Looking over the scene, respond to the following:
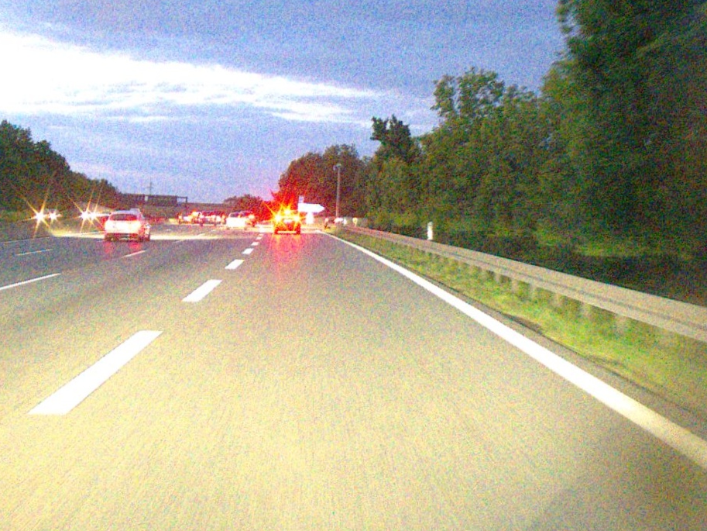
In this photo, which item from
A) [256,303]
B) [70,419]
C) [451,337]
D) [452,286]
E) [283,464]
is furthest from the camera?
[452,286]

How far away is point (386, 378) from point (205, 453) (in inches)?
156

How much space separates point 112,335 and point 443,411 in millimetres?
6798

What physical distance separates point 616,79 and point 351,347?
492 inches

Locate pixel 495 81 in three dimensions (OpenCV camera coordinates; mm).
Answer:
(7461, -9215, 65429)

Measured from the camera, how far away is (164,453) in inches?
317

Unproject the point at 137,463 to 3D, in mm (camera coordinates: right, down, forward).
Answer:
(-1333, 1159, 7755)

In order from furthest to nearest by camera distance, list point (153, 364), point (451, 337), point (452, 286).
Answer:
point (452, 286) > point (451, 337) > point (153, 364)

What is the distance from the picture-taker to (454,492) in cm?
707

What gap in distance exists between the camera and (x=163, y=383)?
11327 millimetres

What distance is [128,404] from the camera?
10136 mm

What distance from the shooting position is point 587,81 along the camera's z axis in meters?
26.7

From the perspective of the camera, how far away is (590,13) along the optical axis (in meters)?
25.3

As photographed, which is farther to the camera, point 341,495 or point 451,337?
point 451,337

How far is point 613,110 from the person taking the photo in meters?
25.0

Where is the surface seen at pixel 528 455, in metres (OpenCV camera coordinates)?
(1.12, 1.16, 8.08)

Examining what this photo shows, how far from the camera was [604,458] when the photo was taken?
26.1 ft

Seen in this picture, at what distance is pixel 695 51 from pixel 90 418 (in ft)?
49.1

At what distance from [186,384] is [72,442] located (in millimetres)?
2857

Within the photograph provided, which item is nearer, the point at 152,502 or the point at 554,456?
the point at 152,502

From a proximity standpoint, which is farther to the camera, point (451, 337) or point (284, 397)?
point (451, 337)

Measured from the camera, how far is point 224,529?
20.3 feet

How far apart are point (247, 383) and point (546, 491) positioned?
4.69 metres
